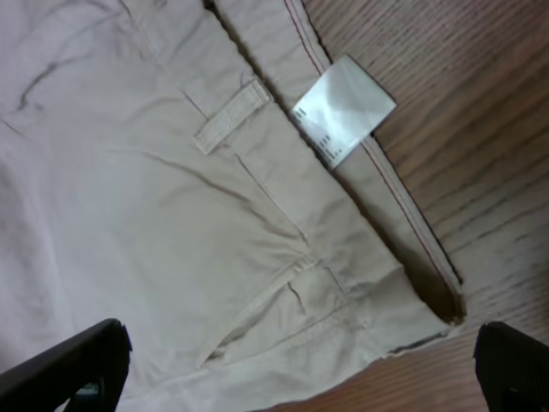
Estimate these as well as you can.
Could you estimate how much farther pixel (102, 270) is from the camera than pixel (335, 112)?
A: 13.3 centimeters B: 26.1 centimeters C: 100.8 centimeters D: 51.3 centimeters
A
